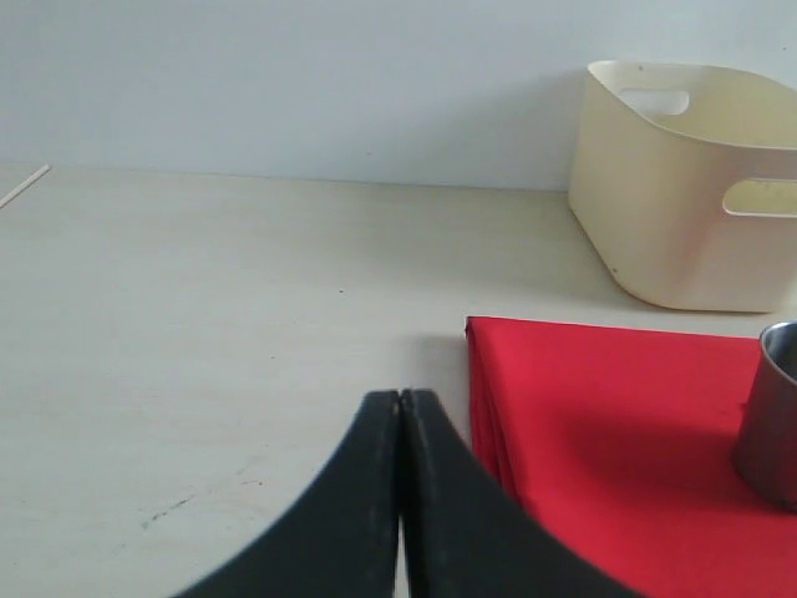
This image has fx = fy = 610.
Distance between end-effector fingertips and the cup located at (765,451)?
0.262 m
